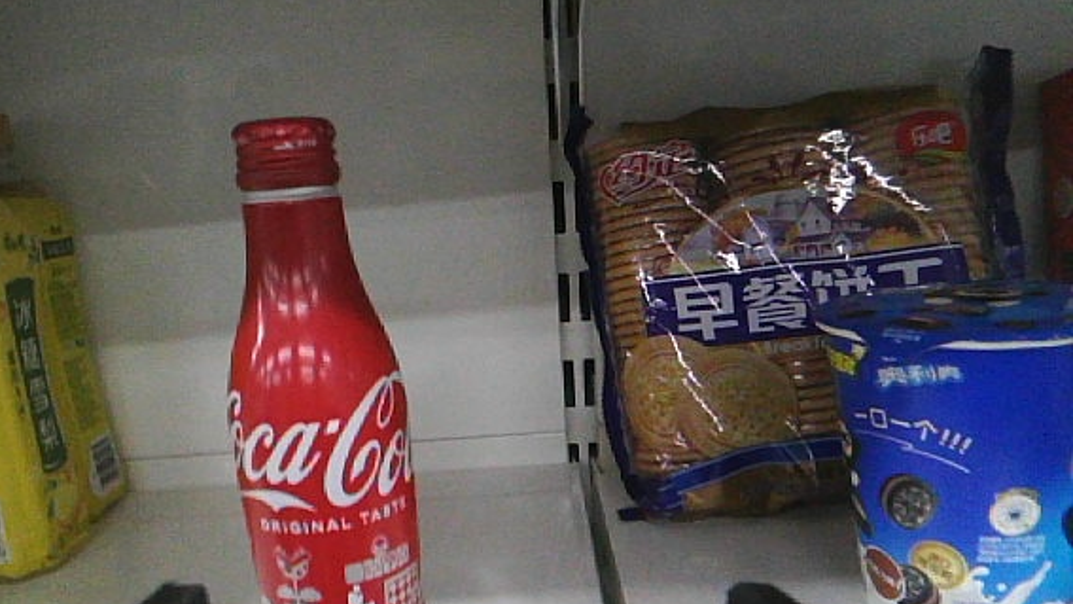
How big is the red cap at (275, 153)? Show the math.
True span ≈ 2.5 cm
Edge pixels: (237, 157), (333, 149)
Span in pixels = √((333 − 237)² + (157 − 149)²) = 96 px
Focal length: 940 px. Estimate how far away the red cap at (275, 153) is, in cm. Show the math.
Depth = focal length × true span ÷ span in pixels = 940 × 2.5 ÷ 96 = 24.5 cm
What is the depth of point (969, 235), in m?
0.41
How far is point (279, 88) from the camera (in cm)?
48.9
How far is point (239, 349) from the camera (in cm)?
26.0
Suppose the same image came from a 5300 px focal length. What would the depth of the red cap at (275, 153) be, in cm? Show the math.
Depth = focal length × true span ÷ span in pixels = 5300 × 2.5 ÷ 96 = 138.0 cm
